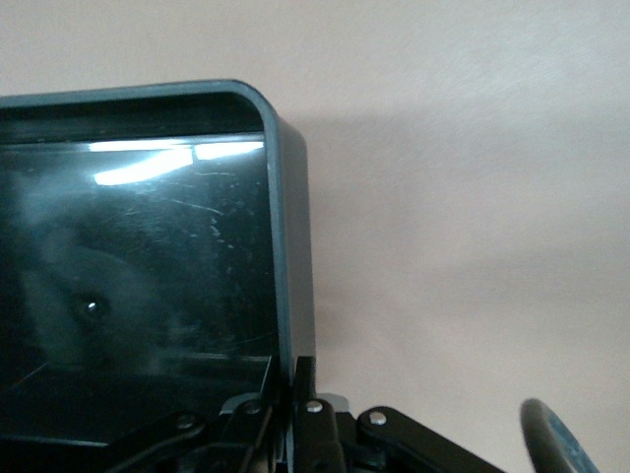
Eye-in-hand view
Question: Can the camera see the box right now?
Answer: yes

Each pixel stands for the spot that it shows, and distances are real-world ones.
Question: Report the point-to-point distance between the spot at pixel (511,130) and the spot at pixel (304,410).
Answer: 0.205 m

